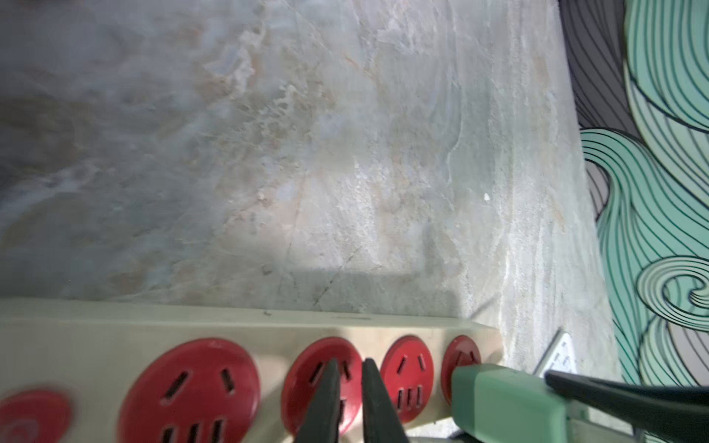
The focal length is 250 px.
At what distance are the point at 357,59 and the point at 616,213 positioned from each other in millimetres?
539

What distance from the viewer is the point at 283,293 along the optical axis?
0.12 m

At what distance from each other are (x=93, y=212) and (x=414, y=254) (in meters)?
0.17

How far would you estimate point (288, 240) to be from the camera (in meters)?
0.13

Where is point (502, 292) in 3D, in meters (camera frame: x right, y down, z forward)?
(0.146, 0.060, 0.238)

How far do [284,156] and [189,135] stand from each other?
1.65 inches

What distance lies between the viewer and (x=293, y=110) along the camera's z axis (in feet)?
0.45

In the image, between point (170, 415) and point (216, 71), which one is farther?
point (216, 71)

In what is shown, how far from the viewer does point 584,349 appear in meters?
0.33

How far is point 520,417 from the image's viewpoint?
0.352ft

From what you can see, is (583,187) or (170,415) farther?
(583,187)

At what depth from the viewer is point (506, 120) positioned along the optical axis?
0.27m

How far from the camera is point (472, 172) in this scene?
227 mm

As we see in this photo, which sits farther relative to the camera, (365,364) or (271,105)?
(271,105)

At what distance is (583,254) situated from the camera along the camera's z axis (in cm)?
36.8

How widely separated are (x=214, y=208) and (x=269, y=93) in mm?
63

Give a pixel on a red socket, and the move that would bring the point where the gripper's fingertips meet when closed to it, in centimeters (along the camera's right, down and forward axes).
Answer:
[297, 387], offset (-1.9, 0.5, -0.3)

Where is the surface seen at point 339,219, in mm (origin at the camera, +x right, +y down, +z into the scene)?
(-6, -4, 147)
